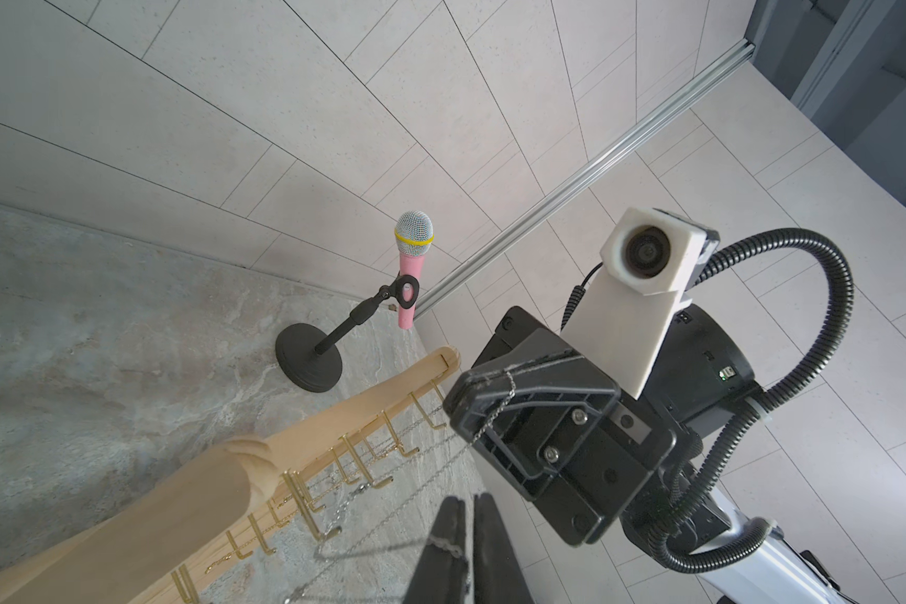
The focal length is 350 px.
need to line up on the pale wooden stand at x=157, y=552, how much each way
A) 12.1cm to the right and 5.3cm down B) 12.1cm to the left and 5.3cm up C) 12.1cm to the right and 5.3cm up D) 12.1cm to the left and 5.3cm down
D
Within 5cm, is the end effector aimed at the pink microphone?
A) No B) Yes
A
